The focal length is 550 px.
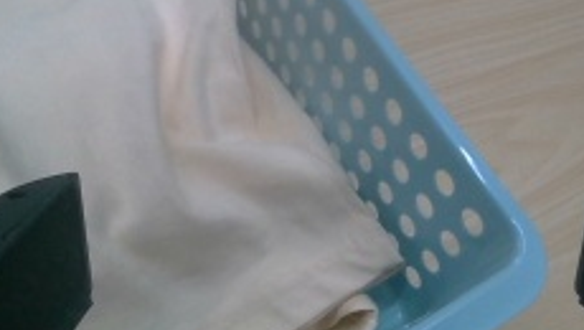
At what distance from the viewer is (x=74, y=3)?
0.232m

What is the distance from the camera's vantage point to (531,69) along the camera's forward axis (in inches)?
12.41

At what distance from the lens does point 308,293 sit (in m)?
0.197

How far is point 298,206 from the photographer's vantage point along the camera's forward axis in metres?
0.210

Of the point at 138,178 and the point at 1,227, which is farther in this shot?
the point at 138,178

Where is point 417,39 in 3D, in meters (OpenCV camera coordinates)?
(0.070, -0.071, 0.311)

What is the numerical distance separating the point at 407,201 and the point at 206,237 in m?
0.072

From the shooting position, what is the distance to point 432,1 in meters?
0.331

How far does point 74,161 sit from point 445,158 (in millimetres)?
123

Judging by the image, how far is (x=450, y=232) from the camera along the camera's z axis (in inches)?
7.20

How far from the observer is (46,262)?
79 millimetres

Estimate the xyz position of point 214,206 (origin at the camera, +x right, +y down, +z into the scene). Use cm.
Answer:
(-2.8, 1.5, 19.7)

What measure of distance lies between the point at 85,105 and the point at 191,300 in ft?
0.263

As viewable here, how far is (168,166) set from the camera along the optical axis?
0.193m

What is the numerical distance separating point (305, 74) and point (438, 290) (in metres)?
0.101

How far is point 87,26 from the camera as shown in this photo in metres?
0.222

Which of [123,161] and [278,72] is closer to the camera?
[123,161]

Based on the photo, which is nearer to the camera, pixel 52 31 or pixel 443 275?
pixel 443 275

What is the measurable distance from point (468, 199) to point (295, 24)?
105 millimetres

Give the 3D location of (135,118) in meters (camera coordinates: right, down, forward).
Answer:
(-0.056, -0.017, 0.197)

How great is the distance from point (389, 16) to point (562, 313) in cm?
17.9

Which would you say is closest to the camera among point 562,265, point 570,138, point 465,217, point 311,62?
point 465,217

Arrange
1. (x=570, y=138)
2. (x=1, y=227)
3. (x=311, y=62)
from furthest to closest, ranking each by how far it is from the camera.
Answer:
(x=570, y=138) > (x=311, y=62) > (x=1, y=227)
